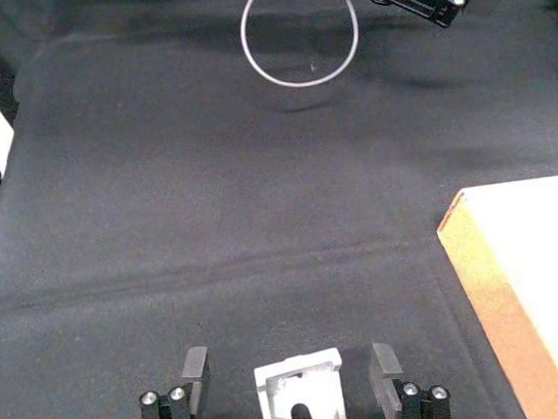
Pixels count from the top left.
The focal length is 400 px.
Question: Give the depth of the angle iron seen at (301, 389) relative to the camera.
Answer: Depth: 0.181 m.

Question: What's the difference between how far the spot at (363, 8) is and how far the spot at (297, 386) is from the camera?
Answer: That's about 0.231 m.

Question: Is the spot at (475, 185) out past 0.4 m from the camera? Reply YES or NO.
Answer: NO.

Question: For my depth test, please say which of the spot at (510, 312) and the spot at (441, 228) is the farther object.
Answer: The spot at (441, 228) sits farther back.

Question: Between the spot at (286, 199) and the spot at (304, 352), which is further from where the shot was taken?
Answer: the spot at (286, 199)

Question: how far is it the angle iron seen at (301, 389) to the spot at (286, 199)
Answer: Looks like 0.120 m.

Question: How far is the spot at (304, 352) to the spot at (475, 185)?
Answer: Around 0.164 m.

